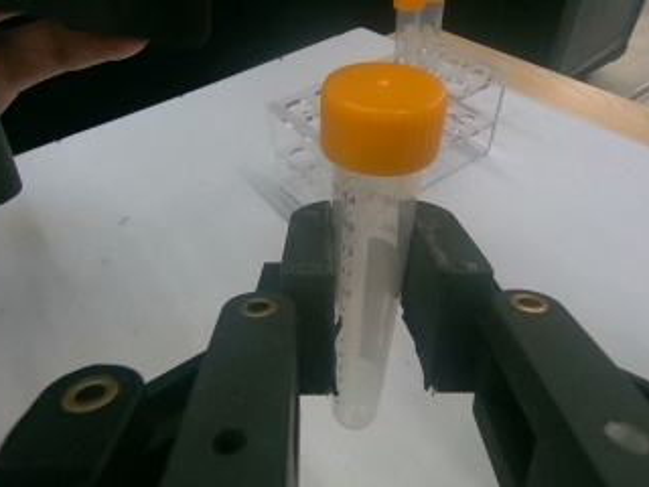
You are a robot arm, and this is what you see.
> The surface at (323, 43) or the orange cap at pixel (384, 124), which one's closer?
The orange cap at pixel (384, 124).
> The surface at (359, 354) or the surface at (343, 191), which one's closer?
The surface at (343, 191).
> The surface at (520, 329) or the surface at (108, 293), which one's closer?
The surface at (520, 329).
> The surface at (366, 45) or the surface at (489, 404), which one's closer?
The surface at (489, 404).
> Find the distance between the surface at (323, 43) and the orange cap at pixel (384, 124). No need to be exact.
0.53m.
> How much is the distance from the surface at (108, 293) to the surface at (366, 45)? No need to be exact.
0.40m.
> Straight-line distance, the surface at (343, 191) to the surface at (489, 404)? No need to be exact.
0.04m.
